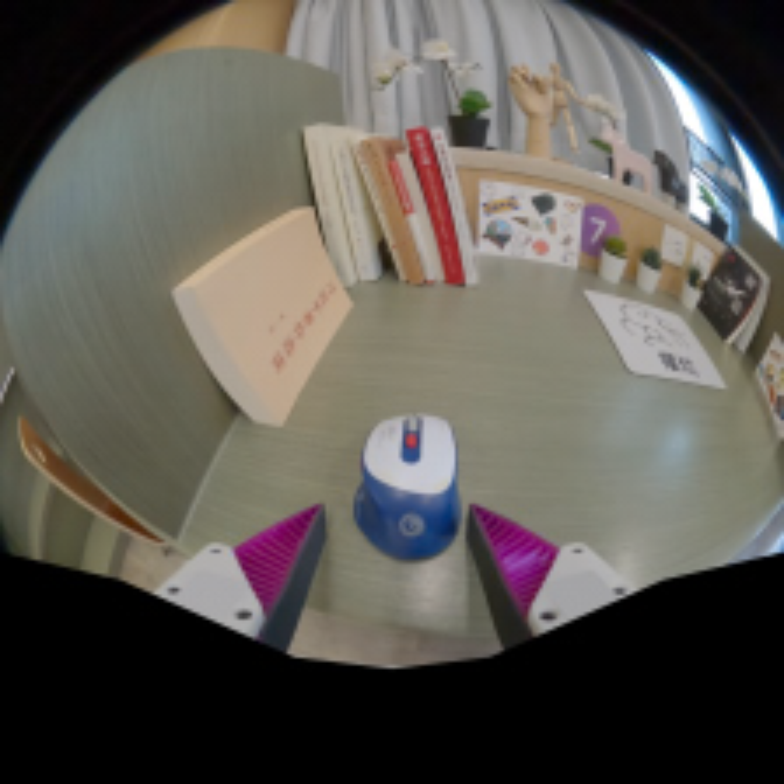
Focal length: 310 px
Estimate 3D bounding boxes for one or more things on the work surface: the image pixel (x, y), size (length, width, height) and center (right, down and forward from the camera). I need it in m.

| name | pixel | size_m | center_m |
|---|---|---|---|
| blue and white mouse | [407, 502] | [0.095, 0.071, 0.042] | [0.009, 0.062, 0.197] |

